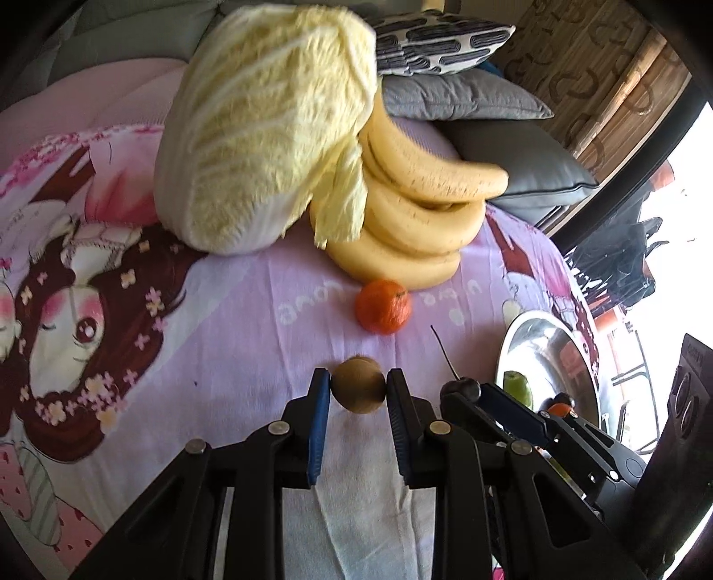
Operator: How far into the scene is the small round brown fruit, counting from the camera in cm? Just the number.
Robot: 11.7
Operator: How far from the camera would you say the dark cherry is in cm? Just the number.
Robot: 15.0
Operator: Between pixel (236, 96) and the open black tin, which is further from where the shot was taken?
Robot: not in view
